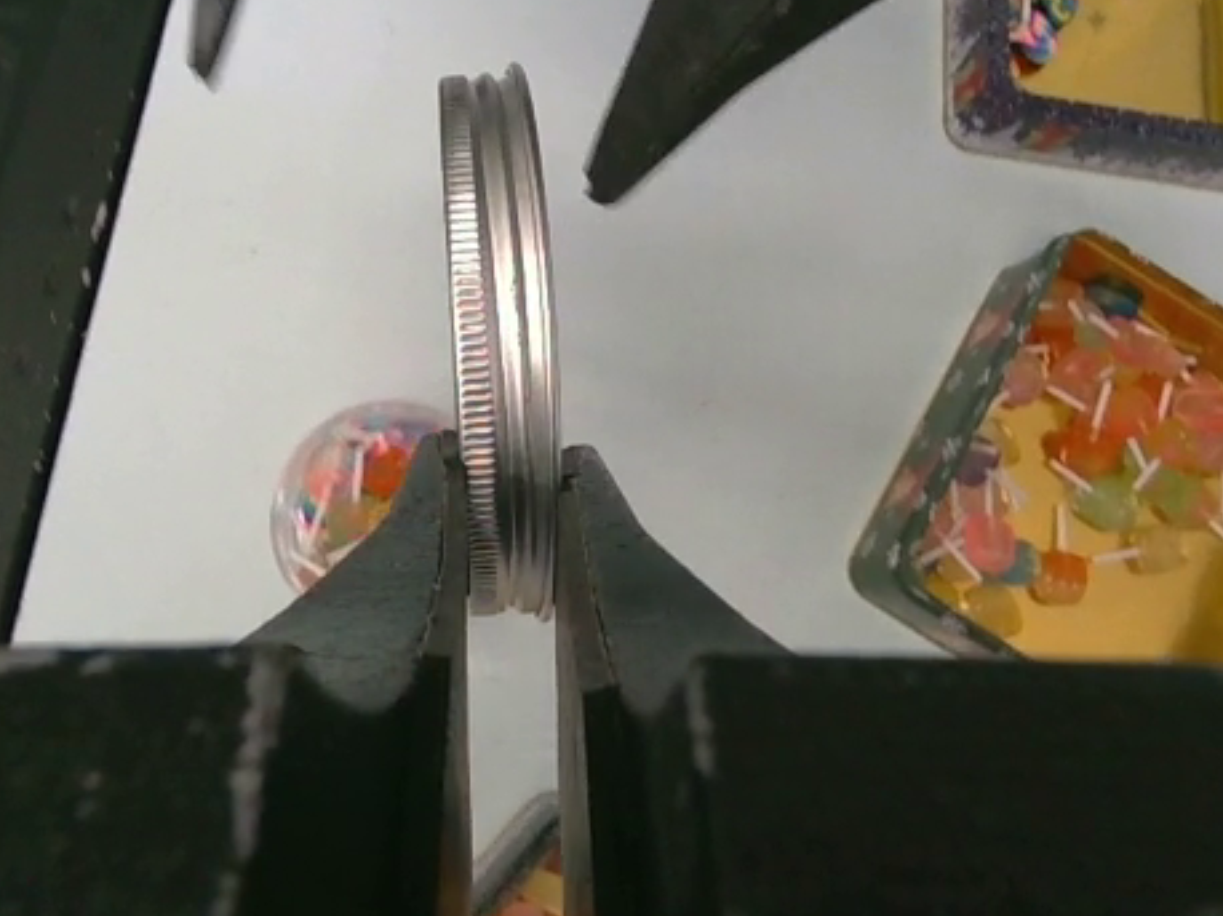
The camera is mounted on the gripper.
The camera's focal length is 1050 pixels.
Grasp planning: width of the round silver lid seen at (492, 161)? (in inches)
0.5 inches
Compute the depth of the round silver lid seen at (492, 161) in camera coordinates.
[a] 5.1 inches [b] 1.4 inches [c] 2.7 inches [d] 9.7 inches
[a]
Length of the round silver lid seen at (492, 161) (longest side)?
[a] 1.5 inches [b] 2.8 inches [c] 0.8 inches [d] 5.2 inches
[b]
